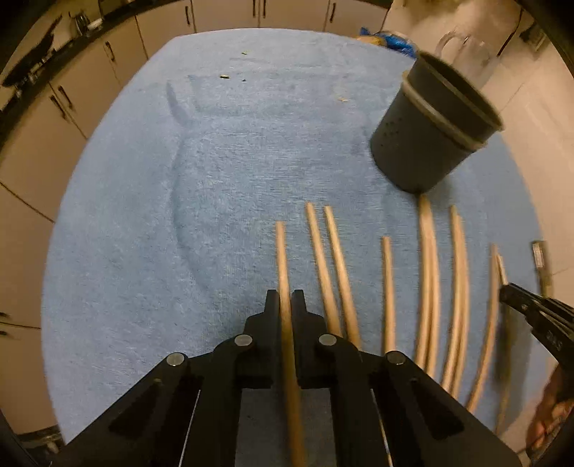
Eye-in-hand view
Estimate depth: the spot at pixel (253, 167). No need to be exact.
Approx. 16 cm.
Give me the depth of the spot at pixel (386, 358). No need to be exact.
Approx. 6 cm.
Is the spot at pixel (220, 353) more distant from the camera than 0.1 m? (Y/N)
N.
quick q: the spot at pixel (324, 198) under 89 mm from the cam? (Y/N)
N.
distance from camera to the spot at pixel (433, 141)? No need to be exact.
Approx. 11 cm.
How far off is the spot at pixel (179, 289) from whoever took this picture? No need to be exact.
Approx. 12 cm.
